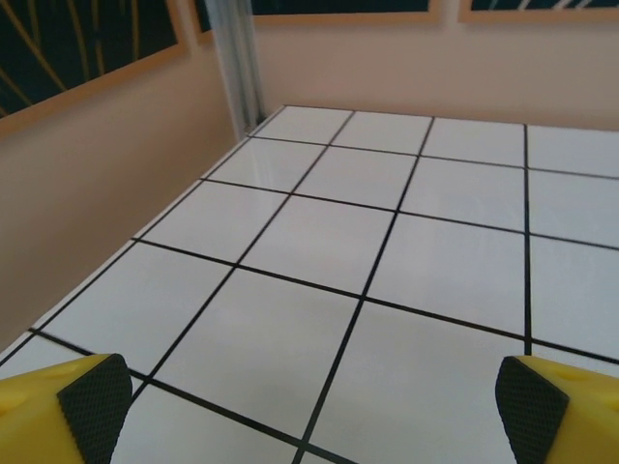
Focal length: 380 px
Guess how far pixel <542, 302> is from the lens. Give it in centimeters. I'd estimate 24.0cm.
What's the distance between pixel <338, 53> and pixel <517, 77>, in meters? Around 0.206m.
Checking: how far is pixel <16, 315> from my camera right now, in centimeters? I'd say 27.9cm.
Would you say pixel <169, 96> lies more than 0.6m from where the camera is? No.
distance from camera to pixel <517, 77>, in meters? Depth: 0.411m.
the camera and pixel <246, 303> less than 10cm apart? No.
